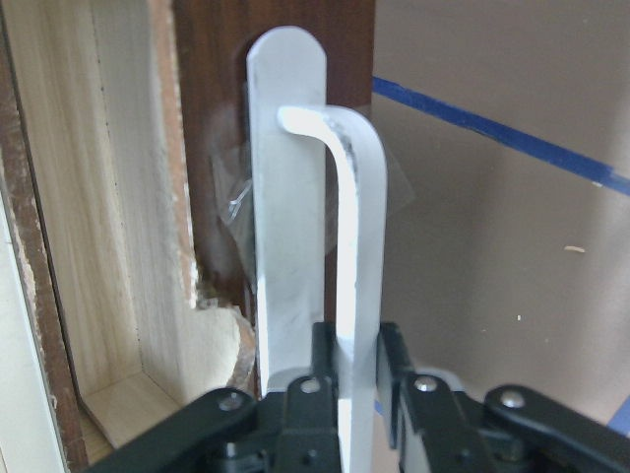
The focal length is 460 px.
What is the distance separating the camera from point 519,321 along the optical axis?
269 millimetres

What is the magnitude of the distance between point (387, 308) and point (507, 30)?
198 millimetres

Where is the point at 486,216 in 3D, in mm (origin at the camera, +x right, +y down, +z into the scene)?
(95, -11, 268)

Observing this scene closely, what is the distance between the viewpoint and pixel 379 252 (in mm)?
136

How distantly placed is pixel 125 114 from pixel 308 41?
0.665 ft

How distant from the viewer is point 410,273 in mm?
318

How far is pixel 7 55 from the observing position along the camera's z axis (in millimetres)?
210

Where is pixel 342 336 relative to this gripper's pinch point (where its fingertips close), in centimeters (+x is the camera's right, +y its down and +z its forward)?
(-0.6, -0.8, -1.8)

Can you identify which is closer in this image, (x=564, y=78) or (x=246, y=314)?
(x=246, y=314)

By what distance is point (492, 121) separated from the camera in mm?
252

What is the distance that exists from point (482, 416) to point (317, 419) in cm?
4.5

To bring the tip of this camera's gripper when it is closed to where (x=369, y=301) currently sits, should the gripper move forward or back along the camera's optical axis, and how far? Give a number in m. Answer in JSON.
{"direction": "back", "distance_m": 0.020}

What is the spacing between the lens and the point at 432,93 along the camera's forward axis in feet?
0.90

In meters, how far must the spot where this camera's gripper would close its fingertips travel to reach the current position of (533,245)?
0.14

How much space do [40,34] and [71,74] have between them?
2.6cm

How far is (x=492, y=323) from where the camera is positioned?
0.926 feet

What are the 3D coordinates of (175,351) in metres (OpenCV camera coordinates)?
(-0.105, 0.083, 0.327)

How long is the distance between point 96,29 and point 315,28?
21.9 cm

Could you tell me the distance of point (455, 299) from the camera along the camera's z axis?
0.30 metres

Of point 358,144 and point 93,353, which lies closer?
point 358,144

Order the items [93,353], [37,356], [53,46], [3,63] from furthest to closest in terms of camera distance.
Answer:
1. [93,353]
2. [53,46]
3. [37,356]
4. [3,63]

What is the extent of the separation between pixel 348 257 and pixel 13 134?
17.9 cm

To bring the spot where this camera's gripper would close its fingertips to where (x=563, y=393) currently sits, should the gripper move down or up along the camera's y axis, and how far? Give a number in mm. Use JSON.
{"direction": "down", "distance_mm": 51}

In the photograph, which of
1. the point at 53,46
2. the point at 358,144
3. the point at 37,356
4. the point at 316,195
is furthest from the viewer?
the point at 53,46

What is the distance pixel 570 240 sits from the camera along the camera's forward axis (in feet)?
0.78

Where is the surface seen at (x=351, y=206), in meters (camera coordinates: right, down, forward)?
(0.008, -0.008, 0.127)

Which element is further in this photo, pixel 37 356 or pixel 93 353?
pixel 93 353
